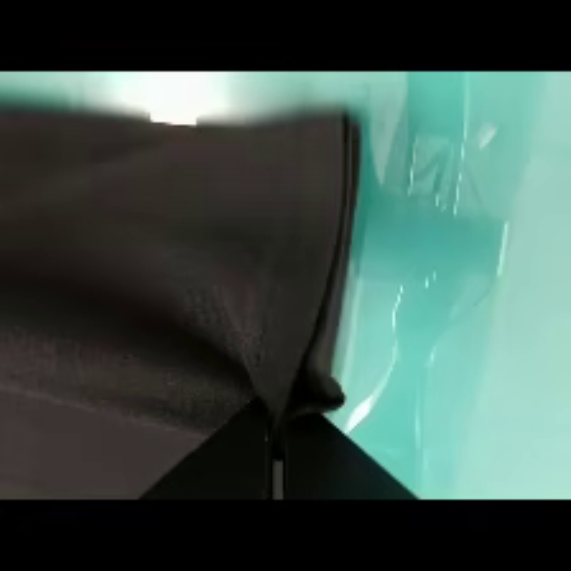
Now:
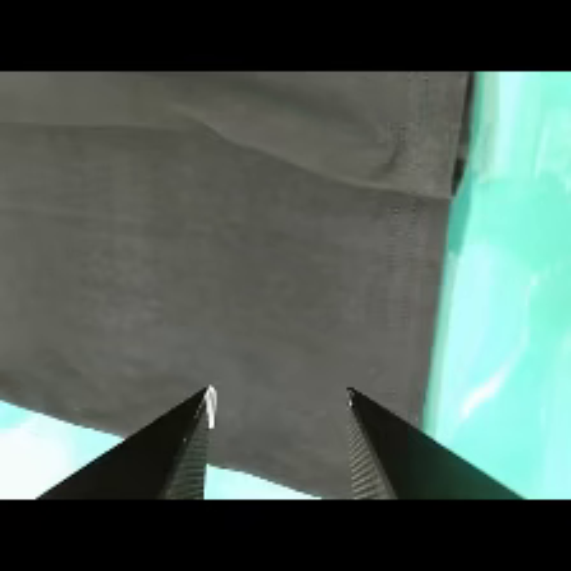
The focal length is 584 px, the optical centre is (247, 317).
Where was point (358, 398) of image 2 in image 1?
on the gripper
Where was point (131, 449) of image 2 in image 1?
on the gripper
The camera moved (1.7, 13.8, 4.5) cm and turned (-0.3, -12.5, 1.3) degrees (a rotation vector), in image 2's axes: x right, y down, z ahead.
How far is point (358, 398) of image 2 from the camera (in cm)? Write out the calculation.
Same point in image 1: it moves with the camera, so can't triangulate
Depth by eye ≈ 15.3 cm
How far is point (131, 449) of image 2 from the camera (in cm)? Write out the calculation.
Same point in image 1: it moves with the camera, so can't triangulate
Depth by eye ≈ 12.4 cm
